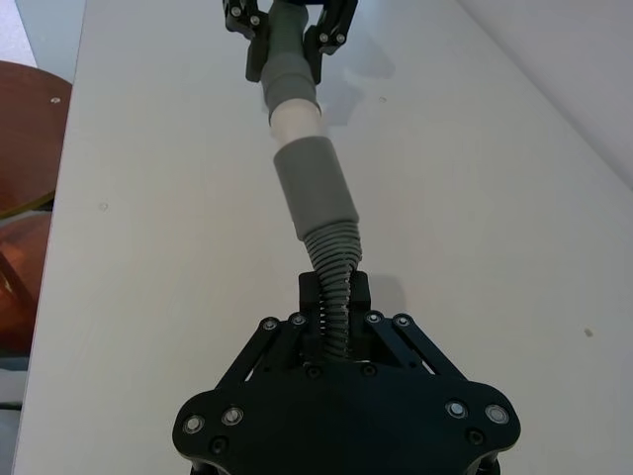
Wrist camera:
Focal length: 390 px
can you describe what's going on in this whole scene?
a grey ribbed hose with smooth grey and white end pieces is held between two black robot grippers, one at the top and one at the bottom. they're over a plain white table, with some shiny brown rounded furniture partly visible at the left edge.
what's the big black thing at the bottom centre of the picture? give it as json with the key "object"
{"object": "robot gripper"}
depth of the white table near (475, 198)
33.2 centimetres
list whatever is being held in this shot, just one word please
hose
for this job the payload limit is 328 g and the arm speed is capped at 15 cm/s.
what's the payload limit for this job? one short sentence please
the payload limit is 328 g.
